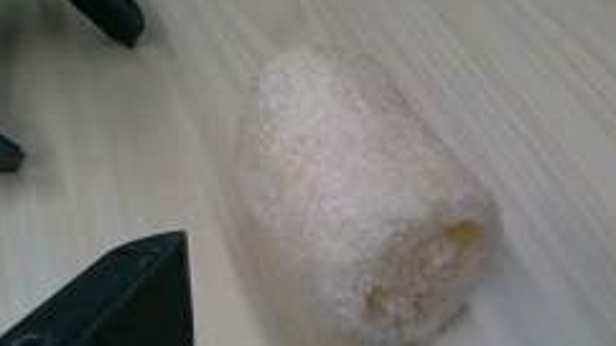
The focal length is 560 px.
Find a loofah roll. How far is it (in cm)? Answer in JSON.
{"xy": [378, 212], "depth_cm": 14.3}
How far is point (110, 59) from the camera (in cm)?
26.4
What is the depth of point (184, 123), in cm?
24.1
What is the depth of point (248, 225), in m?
0.21
